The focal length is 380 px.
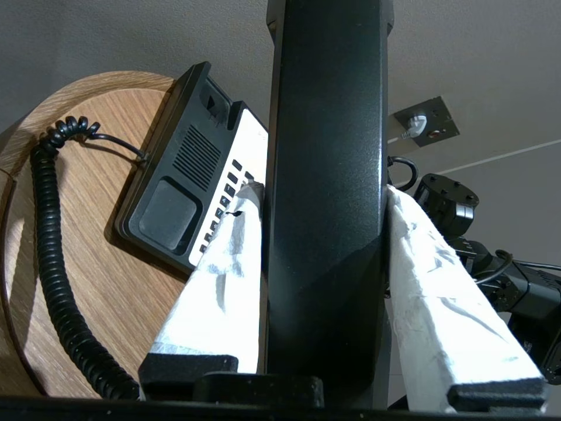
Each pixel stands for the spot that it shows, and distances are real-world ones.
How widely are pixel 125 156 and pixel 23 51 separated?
23.5cm

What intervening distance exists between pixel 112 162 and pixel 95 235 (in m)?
0.071

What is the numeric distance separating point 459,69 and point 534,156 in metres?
0.381

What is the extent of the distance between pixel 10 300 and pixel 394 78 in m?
0.575

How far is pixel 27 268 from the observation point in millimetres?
277

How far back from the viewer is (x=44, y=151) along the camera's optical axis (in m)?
0.302

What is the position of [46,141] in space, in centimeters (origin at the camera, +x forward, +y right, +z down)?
(30.6, -18.4, -5.5)

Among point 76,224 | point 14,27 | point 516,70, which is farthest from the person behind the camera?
point 516,70

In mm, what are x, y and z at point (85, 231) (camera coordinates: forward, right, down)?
(321, -161, 17)

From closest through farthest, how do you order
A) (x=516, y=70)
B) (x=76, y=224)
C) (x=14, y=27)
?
(x=76, y=224) → (x=14, y=27) → (x=516, y=70)

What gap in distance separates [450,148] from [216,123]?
62.2 centimetres

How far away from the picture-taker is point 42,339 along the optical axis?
0.908ft

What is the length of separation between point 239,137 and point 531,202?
0.695 meters

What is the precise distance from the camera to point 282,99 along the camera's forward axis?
13.3 cm

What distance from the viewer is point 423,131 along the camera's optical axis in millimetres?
765

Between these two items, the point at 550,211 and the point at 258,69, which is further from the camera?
the point at 550,211

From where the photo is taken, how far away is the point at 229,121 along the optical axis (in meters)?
0.433

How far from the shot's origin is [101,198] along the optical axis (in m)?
0.338

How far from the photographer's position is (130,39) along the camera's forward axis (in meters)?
0.468

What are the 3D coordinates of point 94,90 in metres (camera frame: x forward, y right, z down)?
(0.355, -0.169, -0.110)

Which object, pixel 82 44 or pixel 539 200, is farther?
pixel 539 200

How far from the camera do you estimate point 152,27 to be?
454mm

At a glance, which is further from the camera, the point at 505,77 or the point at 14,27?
the point at 505,77
